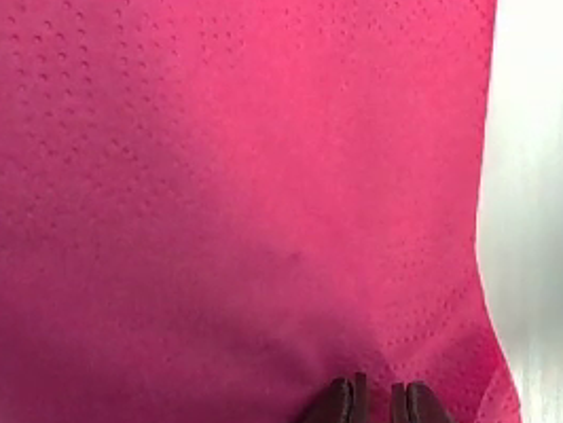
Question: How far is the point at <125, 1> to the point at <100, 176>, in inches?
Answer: Approx. 0.8 inches.

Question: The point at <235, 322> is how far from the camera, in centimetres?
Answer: Approx. 12.5 centimetres.

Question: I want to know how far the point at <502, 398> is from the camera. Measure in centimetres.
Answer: Approx. 17.2 centimetres.

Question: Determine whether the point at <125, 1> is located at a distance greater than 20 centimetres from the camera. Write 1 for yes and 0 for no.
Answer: 0

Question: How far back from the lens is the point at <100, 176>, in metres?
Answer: Approx. 0.108 metres.

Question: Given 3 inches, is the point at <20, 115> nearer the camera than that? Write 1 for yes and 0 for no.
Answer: 0

